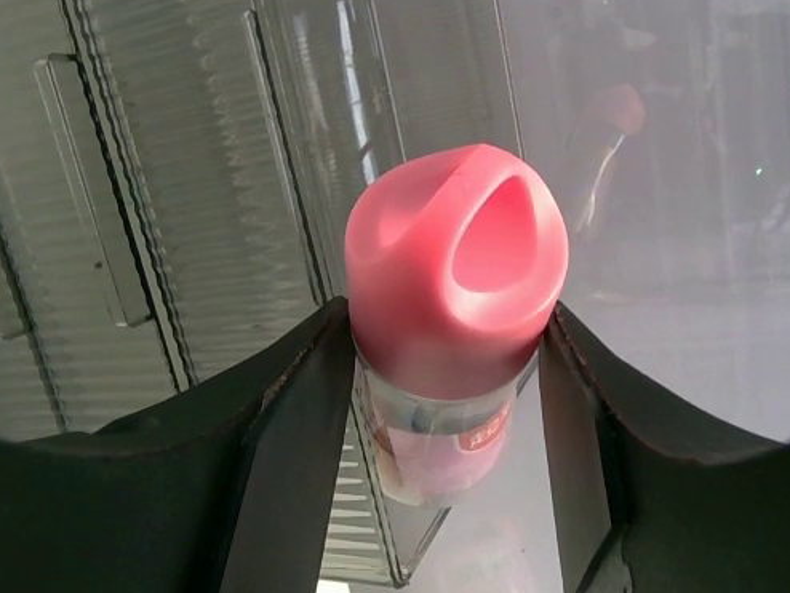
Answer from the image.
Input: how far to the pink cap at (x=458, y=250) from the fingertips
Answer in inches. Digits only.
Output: 1.5
